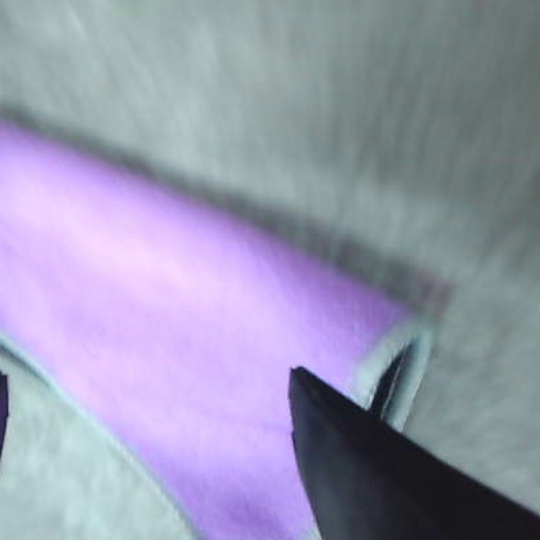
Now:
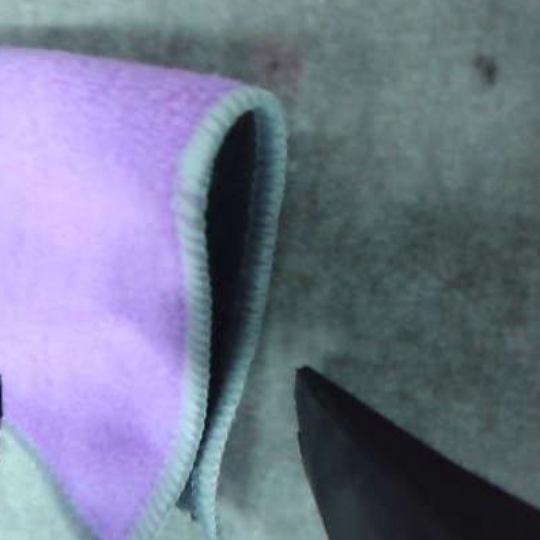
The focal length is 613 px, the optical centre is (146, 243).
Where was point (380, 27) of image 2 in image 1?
[519, 292]
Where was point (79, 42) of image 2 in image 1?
[260, 209]
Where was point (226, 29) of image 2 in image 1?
[392, 246]
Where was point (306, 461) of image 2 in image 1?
on the gripper
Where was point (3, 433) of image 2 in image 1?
[138, 469]
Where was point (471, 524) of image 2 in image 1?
on the gripper
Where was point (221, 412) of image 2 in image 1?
hidden
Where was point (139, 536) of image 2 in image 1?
out of view
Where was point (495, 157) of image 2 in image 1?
out of view
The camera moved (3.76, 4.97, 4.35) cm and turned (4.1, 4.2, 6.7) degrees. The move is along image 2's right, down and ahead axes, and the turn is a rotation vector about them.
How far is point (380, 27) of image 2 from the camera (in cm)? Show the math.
Same point in image 1: (519, 292)
Lens distortion: small
With the camera's turn undone = (519, 292) rotated by (-4.1, -4.2, -6.7) degrees = (467, 294)
Shift in y = 294 - 27 = 267 px
Pixels from centre = 294 - 243 = 51 px
Depth = (focal length * move down - pixels from centre * move ahead) / shift = (613 * 4.97 - 51 * 4.35) / 267 = (3046.61 - 221.85) / 267 = 2824.76 / 267 = 10.6 cm
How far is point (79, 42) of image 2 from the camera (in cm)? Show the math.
Same point in image 1: (260, 209)
Lens distortion: small
With the camera's turn undone = (260, 209) rotated by (-4.1, -4.2, -6.7) degrees = (212, 243)
Shift in y = 243 - 42 = 201 px
Pixels from centre = 243 - 243 = 0 px
Depth = (focal length * move down - pixels from centre * move ahead) / shift = (613 * 4.97 - 0 * 4.35) / 201 = (3046.61 - 0) / 201 = 3046.61 / 201 = 15.2 cm
